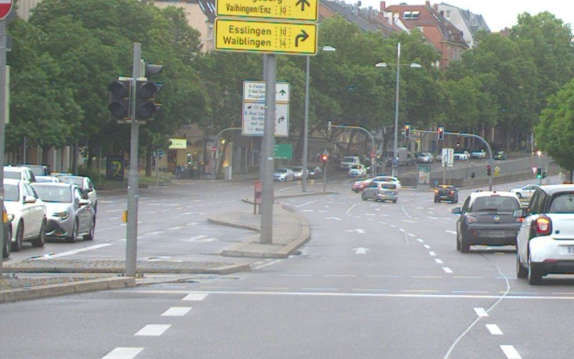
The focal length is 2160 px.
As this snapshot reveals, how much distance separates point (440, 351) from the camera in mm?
19169

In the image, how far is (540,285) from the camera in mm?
30800

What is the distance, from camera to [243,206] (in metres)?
77.7

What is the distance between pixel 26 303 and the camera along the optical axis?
2540 cm

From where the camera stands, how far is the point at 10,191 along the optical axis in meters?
40.7

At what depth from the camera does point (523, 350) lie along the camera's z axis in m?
19.6

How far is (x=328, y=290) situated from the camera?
28624 mm

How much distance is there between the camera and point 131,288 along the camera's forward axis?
28.4m
